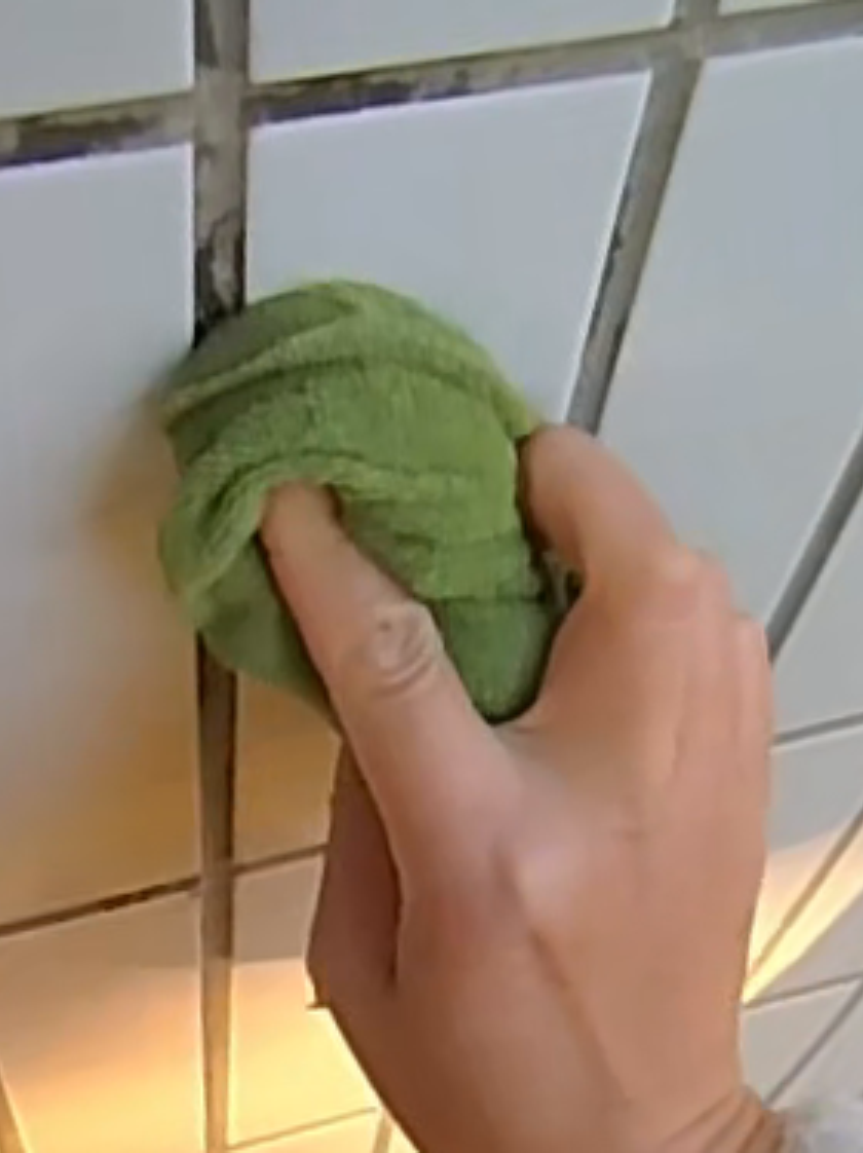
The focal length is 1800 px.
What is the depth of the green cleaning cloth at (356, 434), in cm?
28.3
